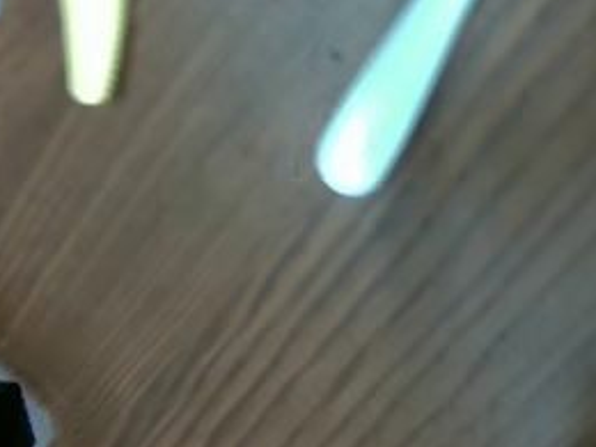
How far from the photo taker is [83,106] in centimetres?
24.2

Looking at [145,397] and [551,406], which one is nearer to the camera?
[551,406]

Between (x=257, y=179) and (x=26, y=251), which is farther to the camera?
(x=26, y=251)

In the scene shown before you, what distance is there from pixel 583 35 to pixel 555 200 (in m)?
0.05

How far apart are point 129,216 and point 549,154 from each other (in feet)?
0.44

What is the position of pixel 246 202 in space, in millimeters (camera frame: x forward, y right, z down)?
(238, -16, -7)

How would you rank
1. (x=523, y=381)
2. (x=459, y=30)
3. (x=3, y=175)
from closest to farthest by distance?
(x=459, y=30) → (x=523, y=381) → (x=3, y=175)

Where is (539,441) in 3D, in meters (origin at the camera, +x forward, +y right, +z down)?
(0.236, 0.077, 0.069)

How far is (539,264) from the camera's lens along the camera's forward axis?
0.22 m

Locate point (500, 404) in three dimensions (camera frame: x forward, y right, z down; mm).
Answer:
(236, 65, 57)

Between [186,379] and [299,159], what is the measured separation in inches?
3.52

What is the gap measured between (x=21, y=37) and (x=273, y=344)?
128 millimetres

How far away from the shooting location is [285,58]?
0.721ft

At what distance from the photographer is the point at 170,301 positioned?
0.26 meters

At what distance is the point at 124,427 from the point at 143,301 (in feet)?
0.17

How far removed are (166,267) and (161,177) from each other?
3.1 cm

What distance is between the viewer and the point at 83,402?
0.28m

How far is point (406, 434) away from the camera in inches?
9.78

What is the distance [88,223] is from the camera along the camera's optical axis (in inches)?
10.06

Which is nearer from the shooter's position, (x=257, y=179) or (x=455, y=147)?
(x=455, y=147)

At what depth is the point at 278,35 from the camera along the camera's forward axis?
218 mm

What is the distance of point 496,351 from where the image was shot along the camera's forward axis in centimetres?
23.1

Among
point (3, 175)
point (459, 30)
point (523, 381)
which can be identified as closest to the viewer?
point (459, 30)
